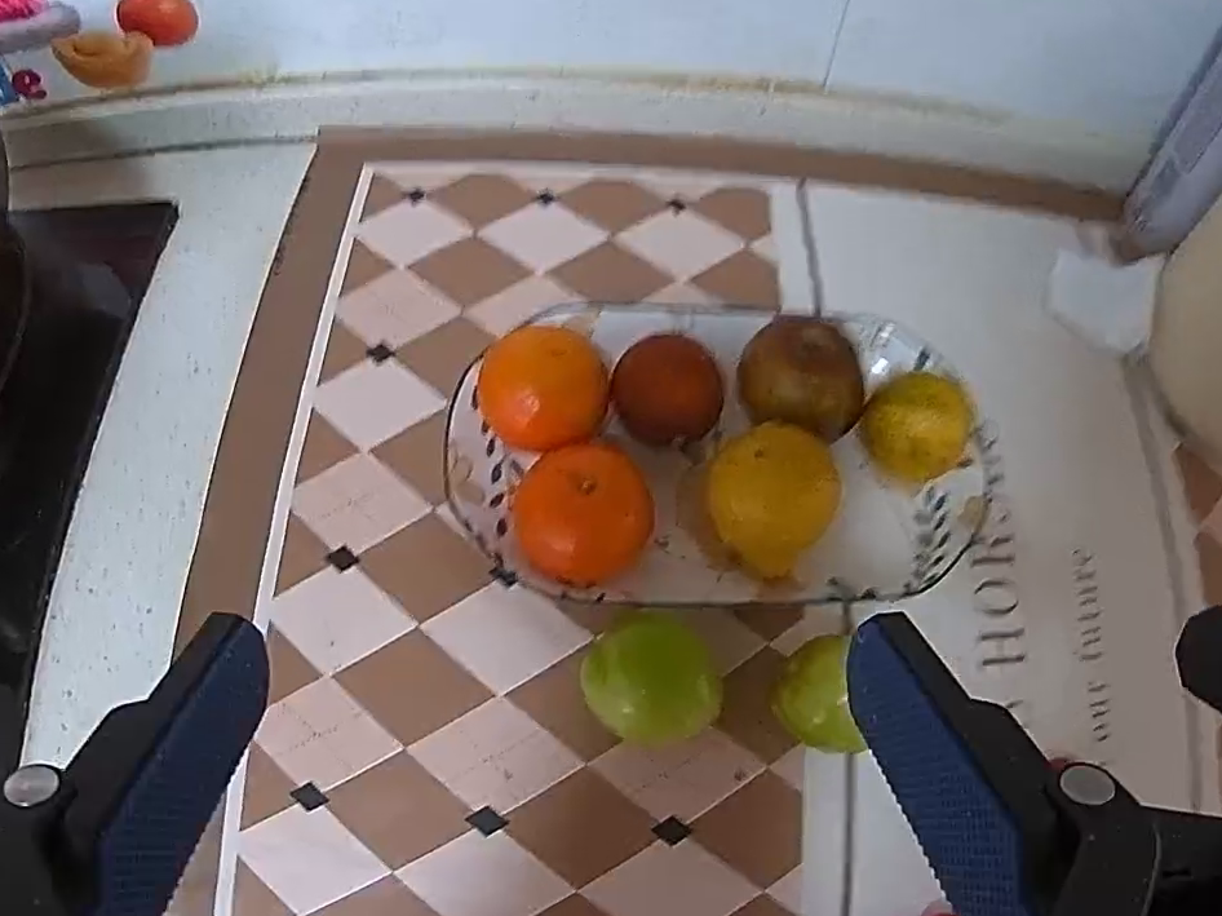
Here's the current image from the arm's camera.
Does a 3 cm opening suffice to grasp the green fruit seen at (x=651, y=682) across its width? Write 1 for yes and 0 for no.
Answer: 0
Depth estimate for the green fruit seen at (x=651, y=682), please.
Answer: 30.0 cm
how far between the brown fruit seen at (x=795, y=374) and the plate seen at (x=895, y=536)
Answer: 10.1 cm
